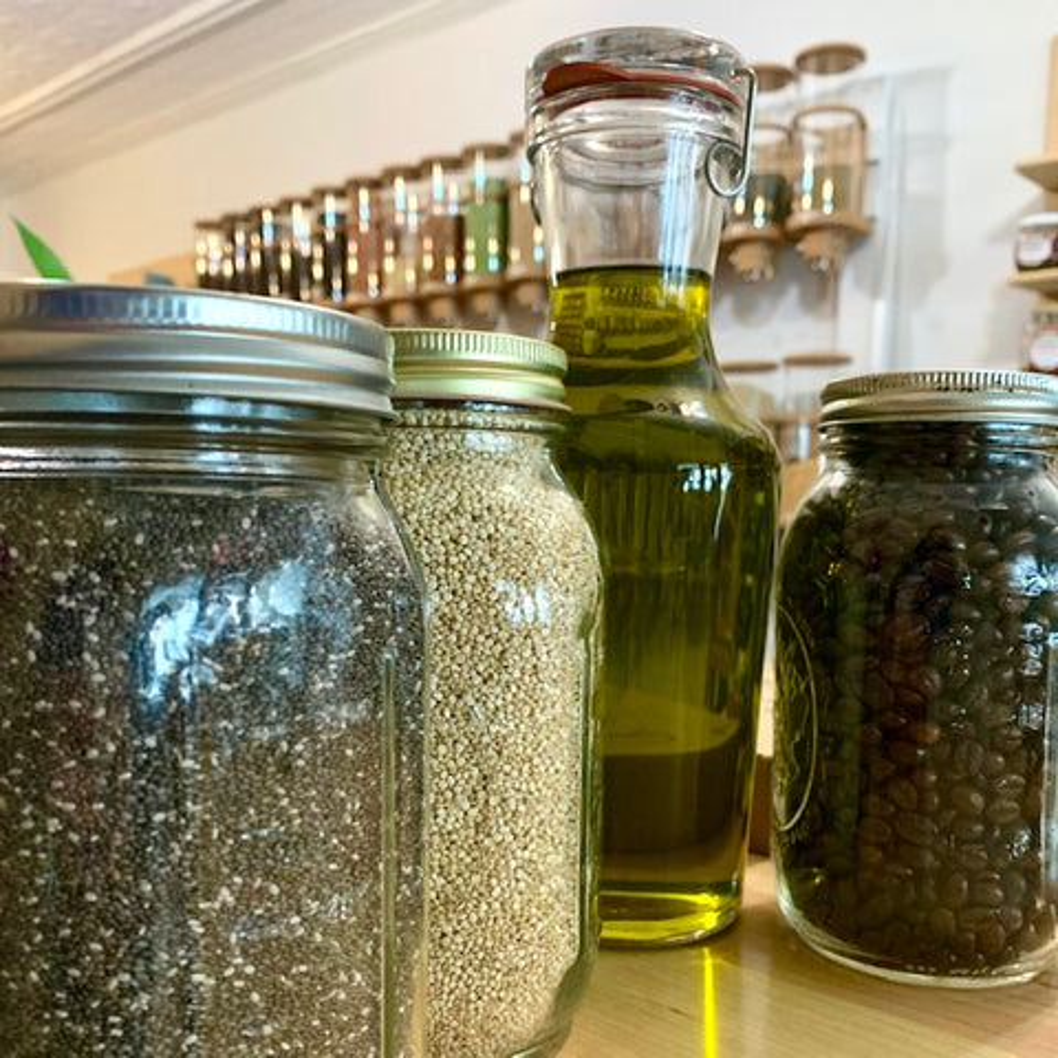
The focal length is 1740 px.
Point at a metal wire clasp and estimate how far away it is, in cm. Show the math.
Pixel: (730, 150)
Edge pixels: (721, 197), (752, 69)
Apparent size = √((752 − 721)² + (197 − 69)²) = 132 px
Real size ≈ 4.7 cm
Distance from the camera = focal length × real size / apparent size = 1740 × 4.7 / 132 = 62.0 cm
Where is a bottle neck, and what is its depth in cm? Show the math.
Pixel: (629, 250)
Edge pixels: (616, 122), (646, 384)
Apparent size = √((646 − 616)² + (384 − 122)²) = 264 px
Real size ≈ 9.2 cm
Distance from the camera = focal length × real size / apparent size = 1740 × 9.2 / 264 = 60.6 cm
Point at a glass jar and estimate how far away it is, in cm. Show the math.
Pixel: (660, 459)
Edge pixels: (627, 29), (693, 935)
Apparent size = √((693 − 627)² + (935 − 29)²) = 908 px
Real size ≈ 31.7 cm
Distance from the camera = focal length × real size / apparent size = 1740 × 31.7 / 908 = 60.7 cm
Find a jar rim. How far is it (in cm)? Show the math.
Pixel: (638, 62)
Edge pixels: (532, 62), (743, 62)
Apparent size = 743 − 532 = 211 px
Real size ≈ 7.1 cm
Distance from the camera = focal length × real size / apparent size = 1740 × 7.1 / 211 = 58.5 cm
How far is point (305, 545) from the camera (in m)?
0.443
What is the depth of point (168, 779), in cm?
42.2
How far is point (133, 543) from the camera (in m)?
0.421
